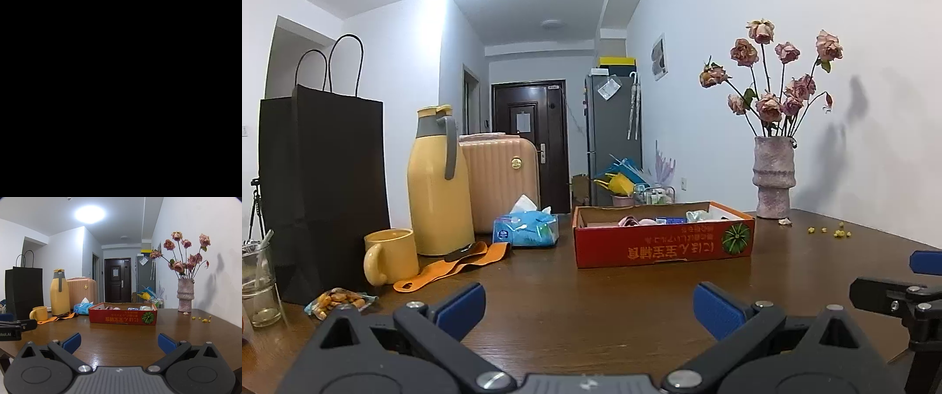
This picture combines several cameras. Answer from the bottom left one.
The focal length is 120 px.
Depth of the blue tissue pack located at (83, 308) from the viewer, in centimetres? Around 71.1 cm.
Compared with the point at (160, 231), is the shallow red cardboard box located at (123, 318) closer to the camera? Yes
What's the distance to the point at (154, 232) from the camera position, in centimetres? It's 292.3 cm away.
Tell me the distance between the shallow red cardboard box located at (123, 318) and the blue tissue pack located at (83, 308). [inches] They're about 12.1 in apart.
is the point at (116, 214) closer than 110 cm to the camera No
